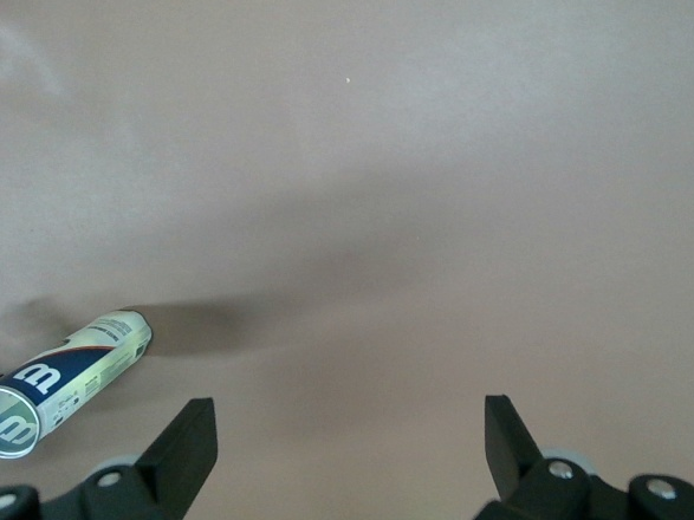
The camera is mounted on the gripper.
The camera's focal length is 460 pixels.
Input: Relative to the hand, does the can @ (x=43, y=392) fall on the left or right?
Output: Left!
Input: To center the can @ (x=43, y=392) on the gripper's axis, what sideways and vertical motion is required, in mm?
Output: Shift 317 millimeters to the left and 123 millimeters down.
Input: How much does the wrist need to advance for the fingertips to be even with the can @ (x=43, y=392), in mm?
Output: About 269 millimeters along the axis.
